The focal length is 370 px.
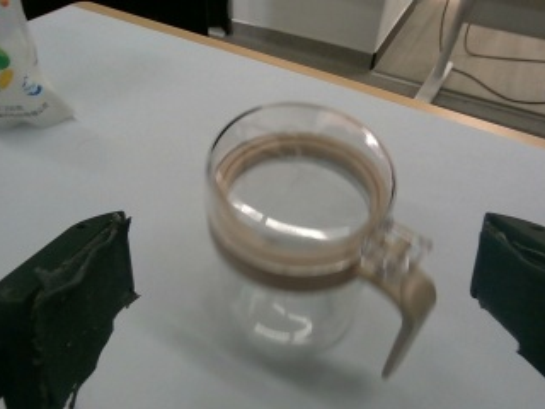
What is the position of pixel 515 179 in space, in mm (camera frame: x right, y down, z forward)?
(196, -20, 299)

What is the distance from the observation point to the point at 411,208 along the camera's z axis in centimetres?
27.8

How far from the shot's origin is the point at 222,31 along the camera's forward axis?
1.663 m

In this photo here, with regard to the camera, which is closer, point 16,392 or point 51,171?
point 16,392

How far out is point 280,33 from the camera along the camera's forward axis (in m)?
1.646

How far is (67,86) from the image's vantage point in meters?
0.378

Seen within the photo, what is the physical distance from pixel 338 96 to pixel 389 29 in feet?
5.016

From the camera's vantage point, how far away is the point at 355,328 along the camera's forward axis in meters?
0.218

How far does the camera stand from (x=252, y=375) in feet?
0.655

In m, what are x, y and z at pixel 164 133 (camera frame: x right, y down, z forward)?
(-0.097, -0.064, 0.332)

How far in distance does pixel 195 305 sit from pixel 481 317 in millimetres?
173

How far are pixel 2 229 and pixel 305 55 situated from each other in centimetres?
159.0

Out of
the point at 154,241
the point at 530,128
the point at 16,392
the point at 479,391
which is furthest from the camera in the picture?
the point at 530,128

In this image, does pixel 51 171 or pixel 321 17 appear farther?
pixel 321 17

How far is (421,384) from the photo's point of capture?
0.198 m

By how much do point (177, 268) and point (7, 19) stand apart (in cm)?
22.3

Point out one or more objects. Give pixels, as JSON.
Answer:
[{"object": "mug", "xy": [302, 230]}]

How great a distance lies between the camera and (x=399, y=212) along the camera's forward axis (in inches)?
10.85
